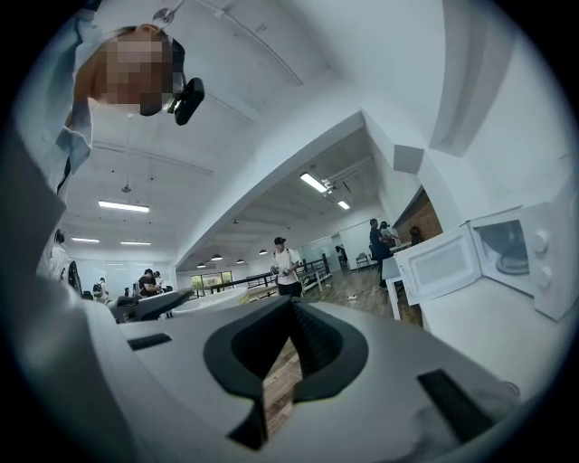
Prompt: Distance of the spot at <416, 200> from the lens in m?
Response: 1.41

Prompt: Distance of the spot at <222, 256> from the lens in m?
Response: 4.91

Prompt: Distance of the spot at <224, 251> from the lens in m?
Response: 4.95

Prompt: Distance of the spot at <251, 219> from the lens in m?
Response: 4.49

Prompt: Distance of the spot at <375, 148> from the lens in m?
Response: 1.84

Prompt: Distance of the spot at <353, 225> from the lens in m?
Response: 4.68

